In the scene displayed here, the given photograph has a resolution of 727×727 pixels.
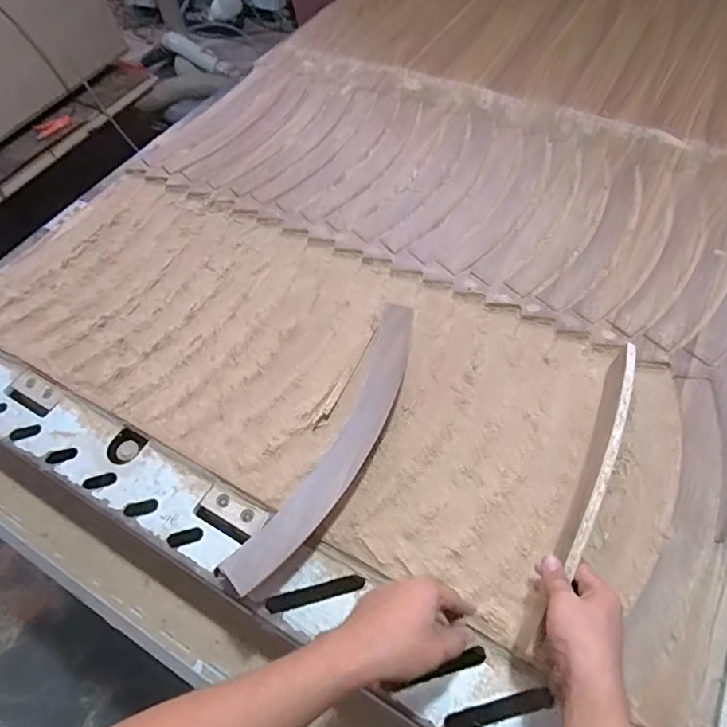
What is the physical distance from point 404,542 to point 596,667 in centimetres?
26.7

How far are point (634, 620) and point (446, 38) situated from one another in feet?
4.563

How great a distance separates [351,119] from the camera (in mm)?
1205

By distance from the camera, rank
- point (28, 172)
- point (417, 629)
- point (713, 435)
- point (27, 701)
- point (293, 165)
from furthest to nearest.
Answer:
point (28, 172)
point (27, 701)
point (293, 165)
point (713, 435)
point (417, 629)

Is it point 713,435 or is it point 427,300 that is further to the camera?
point 427,300

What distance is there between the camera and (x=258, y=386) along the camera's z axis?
31.83 inches

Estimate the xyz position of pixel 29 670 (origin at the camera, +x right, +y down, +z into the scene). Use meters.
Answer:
(-0.872, 0.804, 1.346)

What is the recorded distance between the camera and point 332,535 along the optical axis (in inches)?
26.67

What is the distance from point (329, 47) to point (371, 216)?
0.662 metres

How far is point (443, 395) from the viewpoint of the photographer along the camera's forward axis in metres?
0.790

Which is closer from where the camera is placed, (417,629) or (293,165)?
(417,629)

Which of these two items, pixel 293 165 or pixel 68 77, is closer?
pixel 293 165

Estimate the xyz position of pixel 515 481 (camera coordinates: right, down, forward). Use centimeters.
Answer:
(20.3, 15.8, 71.3)

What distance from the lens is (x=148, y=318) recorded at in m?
0.894

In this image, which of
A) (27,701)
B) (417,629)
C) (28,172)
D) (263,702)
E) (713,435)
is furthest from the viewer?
(28,172)

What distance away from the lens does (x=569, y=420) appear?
2.507 feet

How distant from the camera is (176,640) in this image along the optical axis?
74.6 centimetres

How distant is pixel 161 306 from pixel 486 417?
0.577 meters

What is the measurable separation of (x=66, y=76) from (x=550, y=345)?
2.187m

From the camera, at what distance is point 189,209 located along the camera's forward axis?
3.450ft

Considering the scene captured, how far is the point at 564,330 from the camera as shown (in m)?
0.848

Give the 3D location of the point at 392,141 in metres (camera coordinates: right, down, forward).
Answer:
(0.061, -0.475, 1.144)

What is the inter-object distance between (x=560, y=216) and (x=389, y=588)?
0.754 meters
